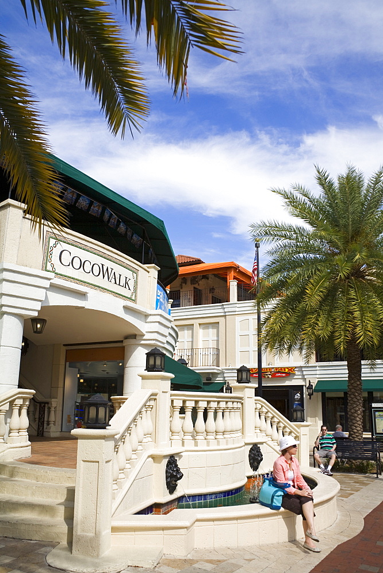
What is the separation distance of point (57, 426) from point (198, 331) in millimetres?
18846

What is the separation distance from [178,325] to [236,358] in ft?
16.0

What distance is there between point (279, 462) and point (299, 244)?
1043cm

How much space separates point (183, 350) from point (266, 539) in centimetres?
2627

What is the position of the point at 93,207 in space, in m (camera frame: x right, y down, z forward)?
(-2.66, -2.16, 13.44)

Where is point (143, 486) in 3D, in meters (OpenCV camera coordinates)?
(-0.68, 2.85, 7.06)

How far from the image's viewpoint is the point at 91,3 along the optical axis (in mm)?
4678

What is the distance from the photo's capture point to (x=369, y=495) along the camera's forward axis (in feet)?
35.8

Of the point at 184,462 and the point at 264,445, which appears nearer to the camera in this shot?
the point at 184,462

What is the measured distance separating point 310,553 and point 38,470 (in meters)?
3.91

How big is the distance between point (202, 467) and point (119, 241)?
10.4 m

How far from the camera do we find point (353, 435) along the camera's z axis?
53.5 feet

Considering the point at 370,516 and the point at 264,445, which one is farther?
the point at 264,445

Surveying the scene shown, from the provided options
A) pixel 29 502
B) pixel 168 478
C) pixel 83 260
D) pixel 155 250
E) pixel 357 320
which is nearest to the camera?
pixel 29 502

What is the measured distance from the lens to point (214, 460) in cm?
865

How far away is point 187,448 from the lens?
8.28m

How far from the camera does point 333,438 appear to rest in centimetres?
1504

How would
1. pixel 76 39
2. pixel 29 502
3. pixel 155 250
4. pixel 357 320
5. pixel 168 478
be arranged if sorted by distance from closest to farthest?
pixel 76 39, pixel 29 502, pixel 168 478, pixel 357 320, pixel 155 250

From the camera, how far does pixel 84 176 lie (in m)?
11.2

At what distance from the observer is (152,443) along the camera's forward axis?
7.54 meters

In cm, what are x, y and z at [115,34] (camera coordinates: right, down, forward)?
(-74, -248, 486)

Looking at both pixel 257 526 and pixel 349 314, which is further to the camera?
pixel 349 314

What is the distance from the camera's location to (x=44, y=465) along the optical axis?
7.82 meters
